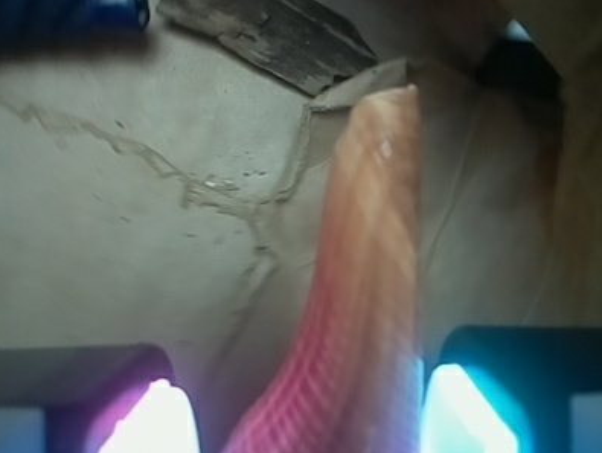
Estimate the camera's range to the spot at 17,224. I'd estimate 13.8 cm.
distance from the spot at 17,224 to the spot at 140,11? approx 6.9 cm
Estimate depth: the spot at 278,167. Approximately 15.1 cm.
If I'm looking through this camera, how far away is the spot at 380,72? The camera is 14.1 cm from the spot at 380,72.
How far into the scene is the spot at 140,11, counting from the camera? 12.4 cm.
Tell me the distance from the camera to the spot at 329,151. The camera is 14.8 cm from the spot at 329,151.
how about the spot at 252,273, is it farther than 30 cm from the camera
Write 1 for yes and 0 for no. 0
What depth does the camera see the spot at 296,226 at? I'd estimate 15.1 cm.
